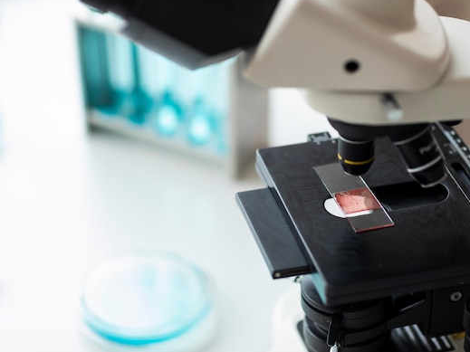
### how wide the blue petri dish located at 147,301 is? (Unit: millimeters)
101

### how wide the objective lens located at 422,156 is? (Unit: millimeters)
21

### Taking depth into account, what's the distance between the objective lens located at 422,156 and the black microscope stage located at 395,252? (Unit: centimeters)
6.6

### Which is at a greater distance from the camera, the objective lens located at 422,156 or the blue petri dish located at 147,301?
blue petri dish

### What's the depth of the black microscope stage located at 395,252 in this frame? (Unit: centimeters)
85.2

